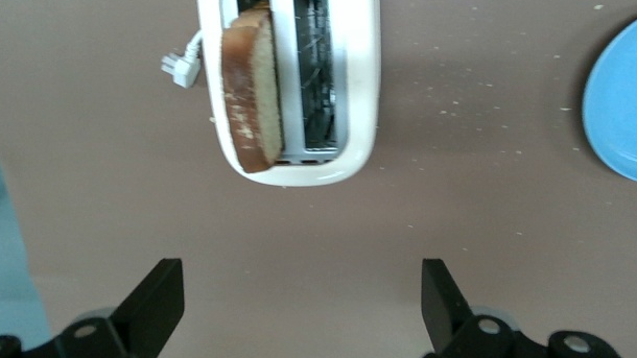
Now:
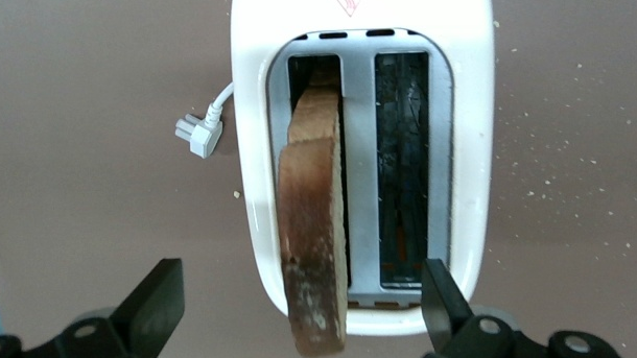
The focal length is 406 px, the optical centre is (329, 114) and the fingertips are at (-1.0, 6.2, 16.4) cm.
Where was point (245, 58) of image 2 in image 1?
out of view
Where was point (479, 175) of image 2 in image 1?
[365, 63]
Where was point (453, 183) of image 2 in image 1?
[346, 68]
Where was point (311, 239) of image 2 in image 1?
[239, 77]
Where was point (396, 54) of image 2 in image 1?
out of view
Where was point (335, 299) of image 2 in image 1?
[256, 118]
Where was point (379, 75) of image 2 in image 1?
out of view
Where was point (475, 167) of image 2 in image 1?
[361, 56]
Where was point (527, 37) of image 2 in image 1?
out of view
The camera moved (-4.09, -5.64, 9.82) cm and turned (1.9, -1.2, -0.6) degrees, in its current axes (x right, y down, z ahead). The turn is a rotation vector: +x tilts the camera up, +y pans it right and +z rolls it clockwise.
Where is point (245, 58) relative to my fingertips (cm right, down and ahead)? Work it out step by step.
Match in image 1: out of view, so can't triangulate
Depth by eye ≈ 19.4 cm
Right of the camera = (x - centre x) * depth / focal length = (245 - 329) * 19.4 / 406 = -4.0 cm
Down from the camera = (y - centre y) * depth / focal length = (58 - 114) * 19.4 / 406 = -2.7 cm
Offset = (right, down, depth) - fingertips = (-4.0, -2.7, 19.4) - (-1.0, 6.2, 16.4) = (-3.0, -8.9, 3.0) cm
Between the fingers? no
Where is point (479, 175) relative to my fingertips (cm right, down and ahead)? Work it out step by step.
Match in image 1: (365, 63)
Lens distortion: small
Without the rotation = (365, 63) rotated by (-1.9, 1.2, 0.6) degrees = (374, 77)
Parallax in x = 374 - 479 = -105 px
Pixels from centre = 374 - 329 = 45 px
Depth = (focal length * move right - pixels from centre * move ahead) / parallax = (406 * (-4.09) - 45 * 9.82) / (-105) = (-1660.54 - 441.9) / (-105) = -2102.44 / (-105) = 20.0 cm
Right of the camera = (x - centre x) * depth / focal length = (479 - 329) * 20.0 / 406 = 7.4 cm
Down from the camera = (y - centre y) * depth / focal length = (175 - 114) * 20.0 / 406 = 3.0 cm
Offset = (right, down, depth) - fingertips = (7.4, 3.0, 20.0) - (-1.0, 6.2, 16.4) = (8.4, -3.2, 3.6) cm
Between the fingers? no
